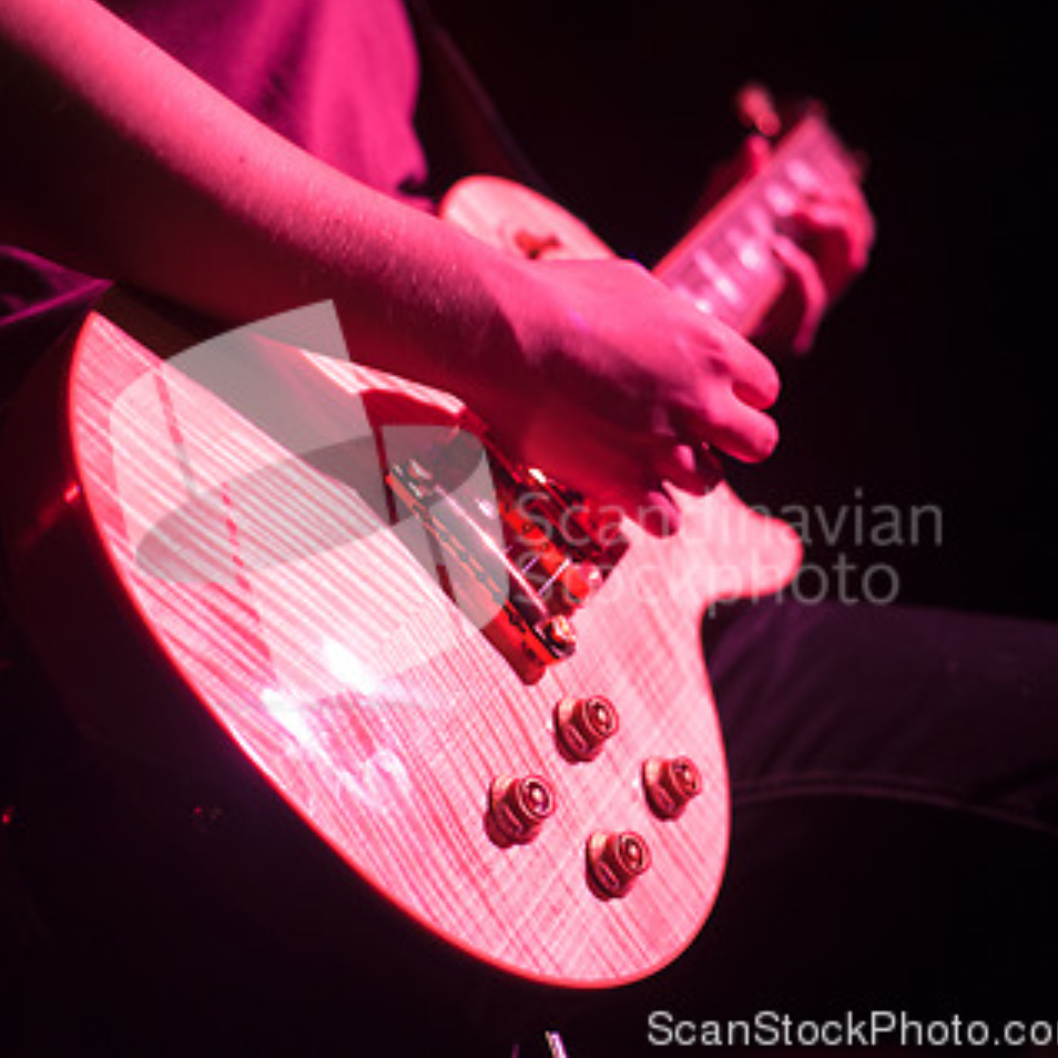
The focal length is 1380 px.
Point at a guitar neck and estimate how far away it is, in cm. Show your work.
Pixel: (756, 224)
Edges: (697, 304), (833, 134)
Span in the image = √((833 - 697)² + (304 - 134)²) = 218 px
Real span ≈ 14.9 cm
Depth = focal length · real span / span in the image = 1380 · 14.9 / 218 = 94.3 cm
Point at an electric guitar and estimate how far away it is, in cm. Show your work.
Pixel: (410, 600)
Edges: (24, 394), (723, 780)
Span in the image = √((723 - 24)² + (780 - 394)²) = 798 px
Real span ≈ 28.0 cm
Depth = focal length · real span / span in the image = 1380 · 28.0 / 798 = 48.4 cm
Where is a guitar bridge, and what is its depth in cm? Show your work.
Pixel: (510, 547)
Edges: (430, 450), (577, 643)
Span in the image = √((577 - 430)² + (643 - 450)²) = 243 px
Real span ≈ 9.6 cm
Depth = focal length · real span / span in the image = 1380 · 9.6 / 243 = 54.5 cm
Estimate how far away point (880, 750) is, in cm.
70.9
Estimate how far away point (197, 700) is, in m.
0.411
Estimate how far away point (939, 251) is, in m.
1.250
